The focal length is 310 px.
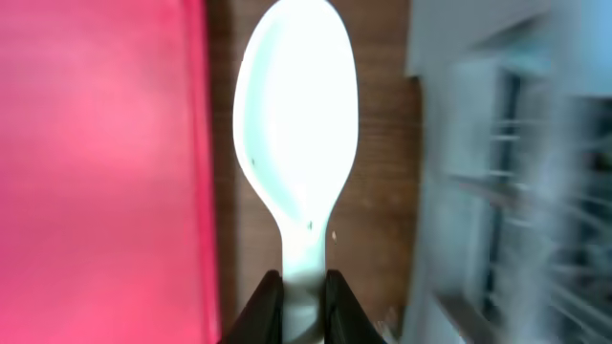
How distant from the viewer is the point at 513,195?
17.7 cm

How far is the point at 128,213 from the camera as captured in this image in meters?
0.196

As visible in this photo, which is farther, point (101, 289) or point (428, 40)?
point (101, 289)

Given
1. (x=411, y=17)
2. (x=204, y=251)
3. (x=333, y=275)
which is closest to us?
(x=333, y=275)

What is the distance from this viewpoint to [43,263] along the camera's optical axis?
20.3cm

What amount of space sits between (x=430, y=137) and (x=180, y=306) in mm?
191

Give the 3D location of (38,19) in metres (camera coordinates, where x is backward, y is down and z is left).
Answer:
(-0.182, -0.090, 0.157)

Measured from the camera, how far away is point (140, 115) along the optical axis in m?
0.188

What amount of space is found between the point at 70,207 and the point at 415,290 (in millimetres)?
226

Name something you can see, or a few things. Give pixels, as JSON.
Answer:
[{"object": "white spoon", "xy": [297, 105]}]

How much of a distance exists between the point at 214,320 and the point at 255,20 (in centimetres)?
18.9

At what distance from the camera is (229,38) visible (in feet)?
0.593

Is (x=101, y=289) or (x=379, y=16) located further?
(x=101, y=289)

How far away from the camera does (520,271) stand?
180 millimetres

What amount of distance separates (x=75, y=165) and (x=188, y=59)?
0.325 ft

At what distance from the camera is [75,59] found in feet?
0.606

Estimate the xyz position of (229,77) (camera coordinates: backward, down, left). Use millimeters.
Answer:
(-184, -55, 44)

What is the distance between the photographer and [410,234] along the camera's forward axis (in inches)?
7.53
